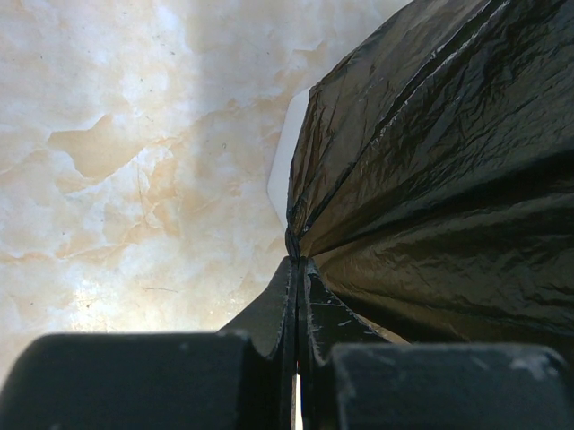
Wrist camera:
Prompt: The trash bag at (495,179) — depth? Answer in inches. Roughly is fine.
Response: About 5 inches.

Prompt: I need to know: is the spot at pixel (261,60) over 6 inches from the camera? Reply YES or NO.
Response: YES.

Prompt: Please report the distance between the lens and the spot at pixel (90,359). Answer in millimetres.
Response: About 34 millimetres.

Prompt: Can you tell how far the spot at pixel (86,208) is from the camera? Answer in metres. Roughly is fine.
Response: About 0.20 metres.

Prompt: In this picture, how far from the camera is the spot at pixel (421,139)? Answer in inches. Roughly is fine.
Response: About 5 inches.

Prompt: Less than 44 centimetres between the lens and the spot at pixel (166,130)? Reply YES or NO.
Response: YES.

